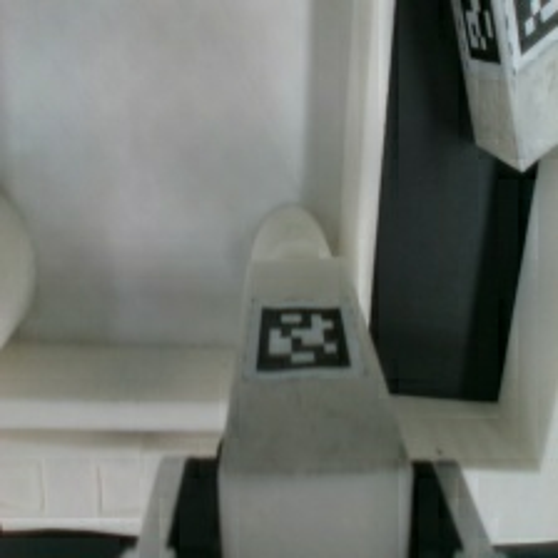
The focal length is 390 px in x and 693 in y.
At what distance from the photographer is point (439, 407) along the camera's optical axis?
0.174m

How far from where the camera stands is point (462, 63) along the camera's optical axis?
148 mm

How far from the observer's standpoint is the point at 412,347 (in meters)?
0.171

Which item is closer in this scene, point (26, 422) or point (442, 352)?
point (26, 422)

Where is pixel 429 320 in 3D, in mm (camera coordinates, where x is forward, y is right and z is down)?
(169, 63, 11)

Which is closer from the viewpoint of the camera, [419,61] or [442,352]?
[419,61]

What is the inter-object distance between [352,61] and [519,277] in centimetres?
8.9

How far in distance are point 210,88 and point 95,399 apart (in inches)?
3.01

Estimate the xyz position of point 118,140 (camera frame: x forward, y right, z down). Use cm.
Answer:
(14.7, -6.1, -2.8)

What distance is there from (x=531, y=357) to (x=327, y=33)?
0.108 metres

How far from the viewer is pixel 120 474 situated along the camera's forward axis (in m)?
0.144

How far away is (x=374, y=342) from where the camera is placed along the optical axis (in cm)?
17.0

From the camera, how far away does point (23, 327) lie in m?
0.159

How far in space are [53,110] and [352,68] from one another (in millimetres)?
109

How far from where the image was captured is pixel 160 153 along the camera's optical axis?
0.487ft

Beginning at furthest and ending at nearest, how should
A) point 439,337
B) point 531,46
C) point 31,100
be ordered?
point 439,337 > point 31,100 > point 531,46

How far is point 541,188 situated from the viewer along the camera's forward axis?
0.154m

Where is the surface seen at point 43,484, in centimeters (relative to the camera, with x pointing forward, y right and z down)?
(14.3, -8.7, 4.3)

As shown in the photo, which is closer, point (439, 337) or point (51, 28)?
point (51, 28)

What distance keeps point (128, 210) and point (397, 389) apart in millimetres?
120

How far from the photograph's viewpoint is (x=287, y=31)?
14.2cm

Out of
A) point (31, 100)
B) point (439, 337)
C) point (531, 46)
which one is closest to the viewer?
point (531, 46)

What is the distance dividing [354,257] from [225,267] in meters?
0.051
